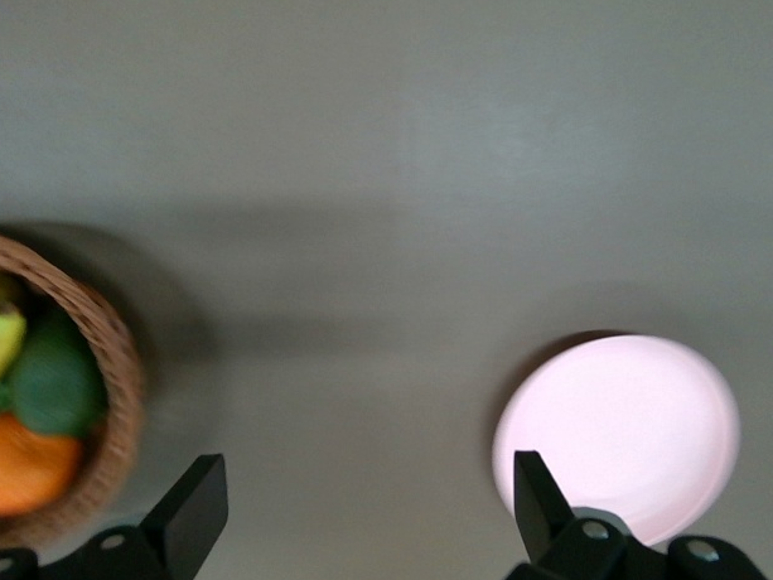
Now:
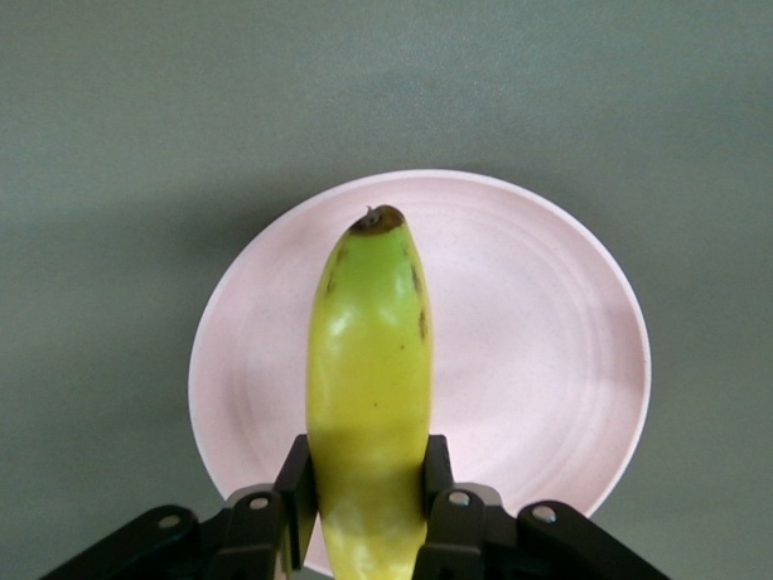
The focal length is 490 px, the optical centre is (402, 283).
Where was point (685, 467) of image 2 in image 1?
[735, 511]
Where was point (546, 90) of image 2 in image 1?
[705, 302]
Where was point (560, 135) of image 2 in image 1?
[707, 324]
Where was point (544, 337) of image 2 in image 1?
[679, 424]
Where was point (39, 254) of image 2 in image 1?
[434, 335]
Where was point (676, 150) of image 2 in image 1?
[761, 341]
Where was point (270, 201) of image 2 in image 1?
[558, 330]
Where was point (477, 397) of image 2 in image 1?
[636, 450]
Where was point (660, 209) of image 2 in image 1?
[748, 368]
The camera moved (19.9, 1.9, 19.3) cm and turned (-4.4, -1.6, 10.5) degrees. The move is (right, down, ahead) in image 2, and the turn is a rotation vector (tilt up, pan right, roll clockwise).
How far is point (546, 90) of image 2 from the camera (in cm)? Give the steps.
Match in image 1: (705, 302)
Lens distortion: small
Without the rotation = (705, 302) rotated by (4.4, 1.6, -10.5) degrees = (720, 206)
Disparity in x = 720 - 546 = 174 px
Pixels from centre = 720 - 402 = 318 px
Depth = (focal length * move right - pixels from centre * move ahead) / disparity = (490 * 19.9 - 318 * 19.3) / 174 = (9751 - 6137.4) / 174 = 3613.6 / 174 = 20.8 cm
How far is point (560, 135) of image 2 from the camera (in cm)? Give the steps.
Match in image 1: (707, 324)
Lens distortion: small
Without the rotation = (707, 324) rotated by (4.4, 1.6, -10.5) degrees = (726, 228)
Disparity in x = 726 - 560 = 166 px
Pixels from centre = 726 - 402 = 324 px
Depth = (focal length * move right - pixels from centre * move ahead) / disparity = (490 * 19.9 - 324 * 19.3) / 166 = (9751 - 6253.2) / 166 = 3497.8 / 166 = 21.1 cm
